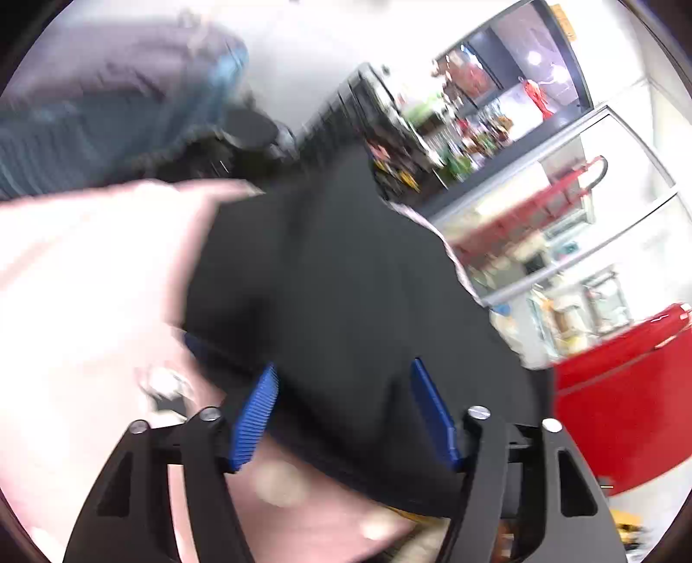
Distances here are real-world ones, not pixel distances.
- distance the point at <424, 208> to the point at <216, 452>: 237 cm
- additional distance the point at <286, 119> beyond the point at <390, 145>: 41 cm
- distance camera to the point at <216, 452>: 6 cm
